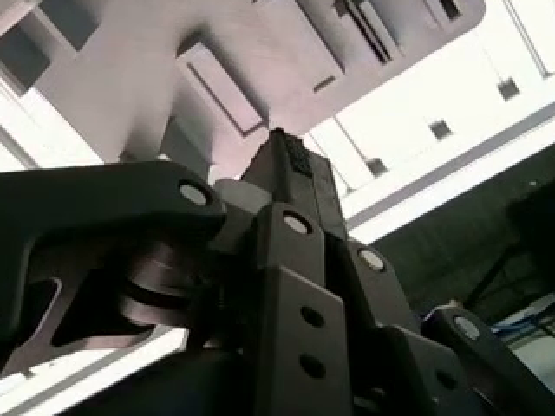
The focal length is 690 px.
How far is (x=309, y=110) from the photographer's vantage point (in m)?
0.363

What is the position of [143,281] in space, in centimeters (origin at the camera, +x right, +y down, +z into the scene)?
(-2.2, 1.2, 11.2)

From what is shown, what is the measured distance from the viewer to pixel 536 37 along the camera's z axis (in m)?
0.352

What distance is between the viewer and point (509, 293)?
1378 mm

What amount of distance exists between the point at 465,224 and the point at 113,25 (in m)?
1.138

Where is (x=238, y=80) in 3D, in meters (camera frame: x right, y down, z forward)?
(-0.020, -0.065, 0.353)

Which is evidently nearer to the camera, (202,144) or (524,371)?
(524,371)

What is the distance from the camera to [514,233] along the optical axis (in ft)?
4.537

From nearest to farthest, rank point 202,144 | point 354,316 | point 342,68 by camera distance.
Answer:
point 354,316 → point 342,68 → point 202,144

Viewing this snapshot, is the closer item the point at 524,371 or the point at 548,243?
the point at 524,371

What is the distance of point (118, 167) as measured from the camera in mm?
114

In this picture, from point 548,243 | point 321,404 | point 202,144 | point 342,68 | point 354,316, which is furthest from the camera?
point 548,243

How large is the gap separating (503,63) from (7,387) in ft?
1.272

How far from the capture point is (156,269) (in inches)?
4.42

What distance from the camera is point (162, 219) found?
0.108 metres

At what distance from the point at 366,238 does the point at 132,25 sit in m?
0.181

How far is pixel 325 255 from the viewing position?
13.4cm

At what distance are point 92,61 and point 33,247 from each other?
27.8 cm

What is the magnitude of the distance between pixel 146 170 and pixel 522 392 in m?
0.072

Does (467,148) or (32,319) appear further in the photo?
(467,148)

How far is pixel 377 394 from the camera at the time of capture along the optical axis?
102 mm

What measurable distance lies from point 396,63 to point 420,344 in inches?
10.47

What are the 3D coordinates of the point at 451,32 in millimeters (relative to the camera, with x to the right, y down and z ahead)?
(85, -86, 343)
